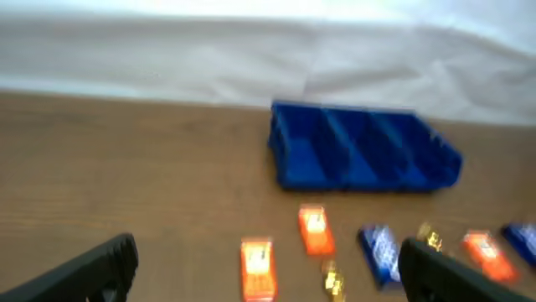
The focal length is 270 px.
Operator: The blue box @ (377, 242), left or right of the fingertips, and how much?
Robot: 13.6 cm to the right.
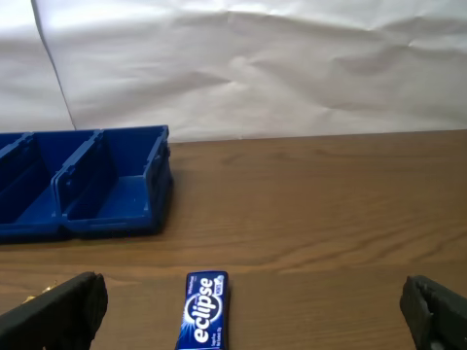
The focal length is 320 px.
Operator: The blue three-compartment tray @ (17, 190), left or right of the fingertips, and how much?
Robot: 32.0 cm to the left.
